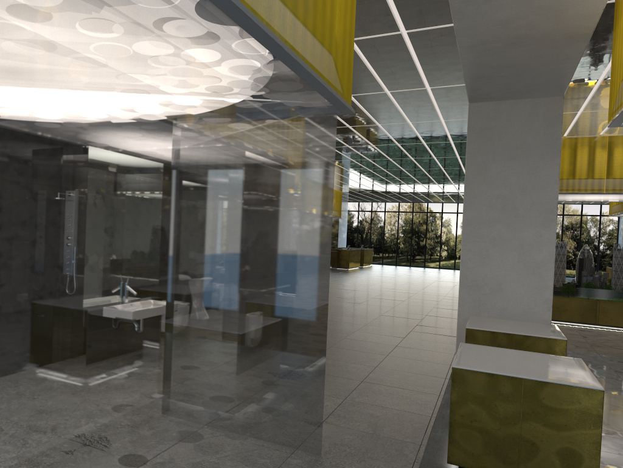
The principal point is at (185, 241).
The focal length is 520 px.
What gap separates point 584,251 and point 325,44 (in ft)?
66.9

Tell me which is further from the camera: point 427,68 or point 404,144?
point 404,144

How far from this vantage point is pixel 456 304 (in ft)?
67.0

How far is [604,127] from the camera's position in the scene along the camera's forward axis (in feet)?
48.4

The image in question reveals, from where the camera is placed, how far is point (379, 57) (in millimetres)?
9841

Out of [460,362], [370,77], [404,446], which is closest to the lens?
[460,362]

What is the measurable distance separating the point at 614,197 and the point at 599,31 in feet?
37.6

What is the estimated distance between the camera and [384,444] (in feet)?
20.5

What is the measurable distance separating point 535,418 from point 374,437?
6.09ft

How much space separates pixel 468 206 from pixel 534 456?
676 cm

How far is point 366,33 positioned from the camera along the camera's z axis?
8.73 meters

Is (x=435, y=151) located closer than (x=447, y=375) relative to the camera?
No

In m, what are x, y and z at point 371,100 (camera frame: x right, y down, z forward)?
(4.66, -3.52, 12.97)

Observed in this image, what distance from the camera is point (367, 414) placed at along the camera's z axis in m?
7.32

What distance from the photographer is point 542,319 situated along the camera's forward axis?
33.3 feet

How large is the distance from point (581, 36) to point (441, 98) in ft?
17.9

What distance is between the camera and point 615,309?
15976 mm

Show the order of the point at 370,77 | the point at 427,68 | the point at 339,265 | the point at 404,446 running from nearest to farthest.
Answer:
the point at 404,446, the point at 427,68, the point at 370,77, the point at 339,265

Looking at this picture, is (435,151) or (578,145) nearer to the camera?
(578,145)

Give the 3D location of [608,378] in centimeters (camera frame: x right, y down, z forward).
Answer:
(809, 261, 995)

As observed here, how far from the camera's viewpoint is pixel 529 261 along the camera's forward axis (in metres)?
10.3

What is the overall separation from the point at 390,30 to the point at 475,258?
5112 millimetres

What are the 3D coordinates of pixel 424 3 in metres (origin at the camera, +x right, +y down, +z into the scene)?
(3.48, -3.44, 7.51)
